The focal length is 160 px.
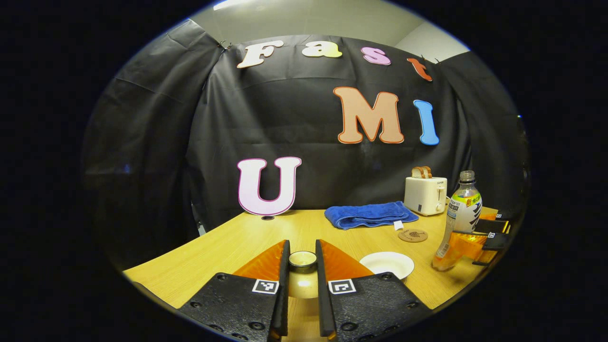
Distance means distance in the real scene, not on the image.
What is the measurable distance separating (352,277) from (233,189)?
0.669 meters

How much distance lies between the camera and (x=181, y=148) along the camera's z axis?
484 mm

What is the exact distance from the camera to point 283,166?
67.0 centimetres

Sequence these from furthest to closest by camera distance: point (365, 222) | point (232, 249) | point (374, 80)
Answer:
1. point (374, 80)
2. point (365, 222)
3. point (232, 249)

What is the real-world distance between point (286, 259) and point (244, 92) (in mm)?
833

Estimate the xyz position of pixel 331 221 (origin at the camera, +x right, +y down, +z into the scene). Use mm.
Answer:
(94, 190, 487)

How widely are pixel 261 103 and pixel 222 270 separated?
751 millimetres

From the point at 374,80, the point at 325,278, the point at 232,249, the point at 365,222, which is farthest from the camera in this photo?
the point at 374,80

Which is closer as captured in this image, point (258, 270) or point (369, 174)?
point (258, 270)

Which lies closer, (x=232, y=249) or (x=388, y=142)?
(x=232, y=249)

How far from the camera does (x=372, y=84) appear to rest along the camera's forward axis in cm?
58.7

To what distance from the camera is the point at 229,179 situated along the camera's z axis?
63.9 centimetres

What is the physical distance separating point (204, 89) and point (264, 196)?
729mm

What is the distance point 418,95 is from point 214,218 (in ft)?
4.242

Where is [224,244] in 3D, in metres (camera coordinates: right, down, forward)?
(-0.194, 0.203, 0.299)

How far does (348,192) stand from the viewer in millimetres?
648

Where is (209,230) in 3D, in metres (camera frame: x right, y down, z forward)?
(-0.473, 0.330, 0.608)

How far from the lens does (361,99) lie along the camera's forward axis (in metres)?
0.592

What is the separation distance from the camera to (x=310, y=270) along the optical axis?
10.8cm

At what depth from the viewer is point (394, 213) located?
0.460 m

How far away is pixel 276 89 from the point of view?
25.42 inches

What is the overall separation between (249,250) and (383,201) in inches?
23.41
